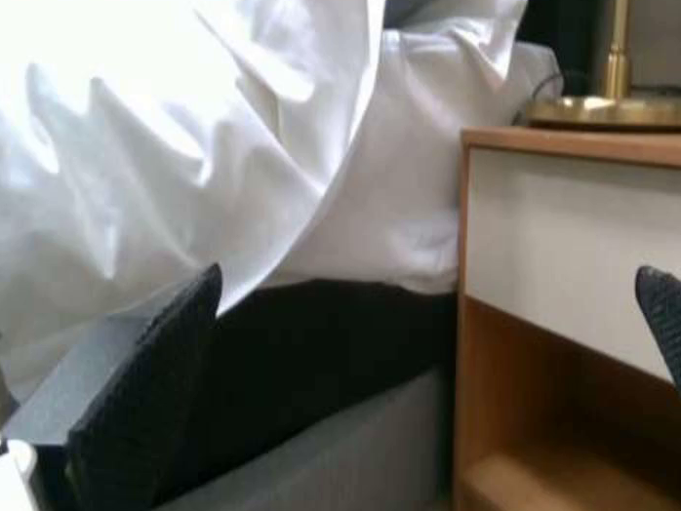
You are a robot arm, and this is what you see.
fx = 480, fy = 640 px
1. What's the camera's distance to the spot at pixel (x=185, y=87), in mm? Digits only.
385
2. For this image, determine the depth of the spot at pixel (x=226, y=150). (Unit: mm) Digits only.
395
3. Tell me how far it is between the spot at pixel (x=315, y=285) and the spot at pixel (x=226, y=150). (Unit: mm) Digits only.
186
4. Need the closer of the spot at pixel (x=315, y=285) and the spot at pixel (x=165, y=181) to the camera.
spot at pixel (x=165, y=181)
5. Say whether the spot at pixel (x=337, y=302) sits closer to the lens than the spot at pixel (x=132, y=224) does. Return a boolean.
false
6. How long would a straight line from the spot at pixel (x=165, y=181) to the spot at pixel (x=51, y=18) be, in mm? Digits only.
115
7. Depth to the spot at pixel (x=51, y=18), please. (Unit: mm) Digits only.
363
